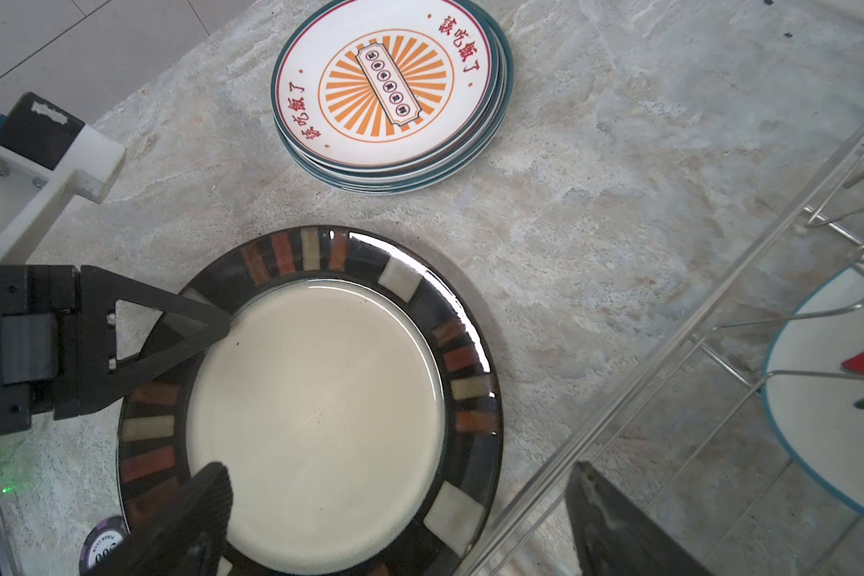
Direction to move the gripper sideways, away from the rack at pixel column 677, row 436: left.
The sideways direction that takes the gripper toward the plate at pixel column 340, row 402 is left.
